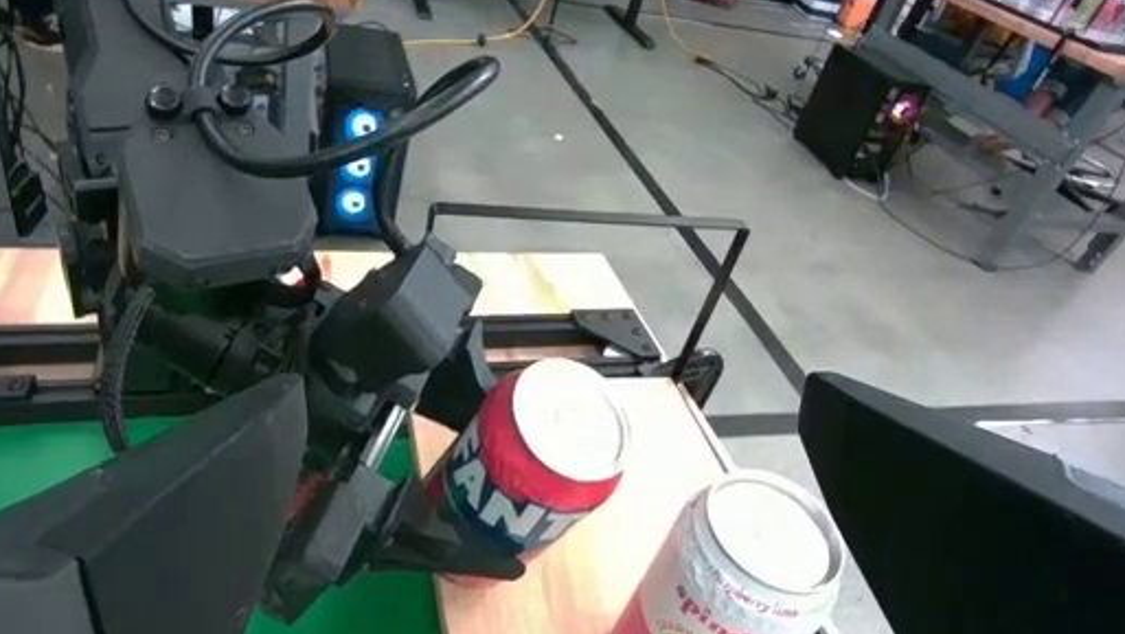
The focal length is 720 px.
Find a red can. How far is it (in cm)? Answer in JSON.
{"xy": [529, 470], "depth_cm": 27.1}
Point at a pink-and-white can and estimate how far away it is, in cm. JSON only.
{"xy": [733, 599], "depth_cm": 25.8}
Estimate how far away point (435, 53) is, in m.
3.415
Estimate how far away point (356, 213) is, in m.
1.951
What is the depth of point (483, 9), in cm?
415.3
